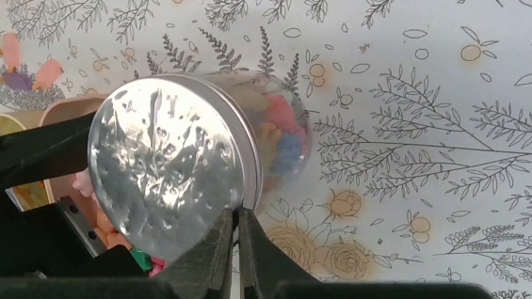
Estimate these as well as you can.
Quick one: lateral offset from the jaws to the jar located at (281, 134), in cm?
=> Something like 2.2 cm to the right.
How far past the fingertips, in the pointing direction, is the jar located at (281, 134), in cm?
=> Something like 5.4 cm.
